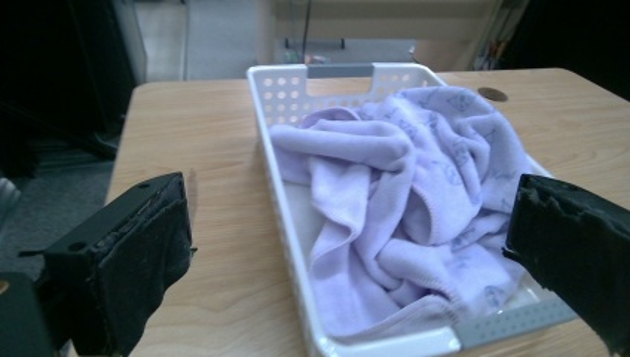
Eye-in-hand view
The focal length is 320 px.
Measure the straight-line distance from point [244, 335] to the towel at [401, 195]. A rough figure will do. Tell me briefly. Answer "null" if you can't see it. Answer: 15cm
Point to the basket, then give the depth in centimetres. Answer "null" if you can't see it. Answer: [271, 97], 34cm
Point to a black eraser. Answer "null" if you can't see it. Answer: null
